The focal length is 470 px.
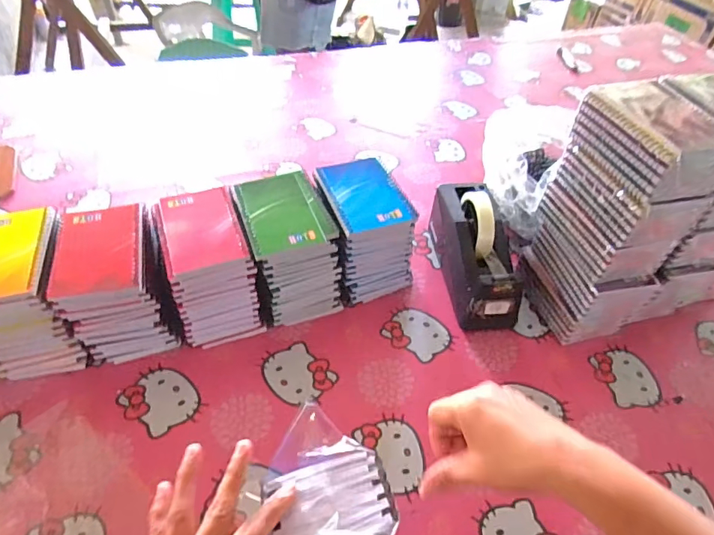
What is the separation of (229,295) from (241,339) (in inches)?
3.06

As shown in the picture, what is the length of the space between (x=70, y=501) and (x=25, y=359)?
0.573 ft

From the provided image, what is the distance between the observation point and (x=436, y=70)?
1.16 metres

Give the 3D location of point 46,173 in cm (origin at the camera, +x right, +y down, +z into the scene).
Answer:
(-52.3, -15.8, 79.7)

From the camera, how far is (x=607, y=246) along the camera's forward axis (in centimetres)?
50.9

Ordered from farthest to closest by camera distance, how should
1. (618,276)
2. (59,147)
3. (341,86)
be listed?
(341,86)
(59,147)
(618,276)

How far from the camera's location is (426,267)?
70.2 centimetres

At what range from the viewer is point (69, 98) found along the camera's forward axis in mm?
1015

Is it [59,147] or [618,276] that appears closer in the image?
[618,276]

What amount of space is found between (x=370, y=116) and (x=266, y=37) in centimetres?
104.2

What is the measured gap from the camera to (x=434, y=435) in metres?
0.38

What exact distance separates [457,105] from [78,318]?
84.3cm

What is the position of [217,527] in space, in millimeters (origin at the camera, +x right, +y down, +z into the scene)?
(-97, 180, 327)

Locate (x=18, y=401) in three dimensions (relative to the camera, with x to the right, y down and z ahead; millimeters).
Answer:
(-377, 149, 527)

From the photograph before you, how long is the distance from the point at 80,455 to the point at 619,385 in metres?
0.62

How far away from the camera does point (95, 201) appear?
75.6 cm

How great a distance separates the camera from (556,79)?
1.21 m

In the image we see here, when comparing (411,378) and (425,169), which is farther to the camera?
(425,169)

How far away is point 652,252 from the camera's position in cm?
52.5

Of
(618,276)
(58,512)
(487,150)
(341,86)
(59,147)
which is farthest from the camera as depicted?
(341,86)

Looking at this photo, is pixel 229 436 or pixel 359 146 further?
pixel 359 146

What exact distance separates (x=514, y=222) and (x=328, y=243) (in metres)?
0.28

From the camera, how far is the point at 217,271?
518mm
